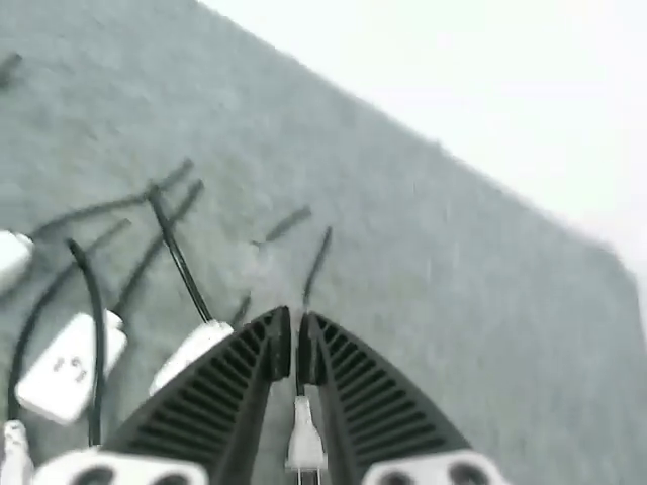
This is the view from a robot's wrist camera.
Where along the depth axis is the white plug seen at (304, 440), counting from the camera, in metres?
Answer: 0.272m from the camera.
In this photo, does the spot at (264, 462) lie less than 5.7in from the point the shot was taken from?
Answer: No
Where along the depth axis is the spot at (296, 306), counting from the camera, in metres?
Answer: Around 0.328m.
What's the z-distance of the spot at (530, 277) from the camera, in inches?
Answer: Somewhere near 19.4in.
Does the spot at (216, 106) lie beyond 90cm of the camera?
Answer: No
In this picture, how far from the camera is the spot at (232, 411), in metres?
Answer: Depth: 0.090m.
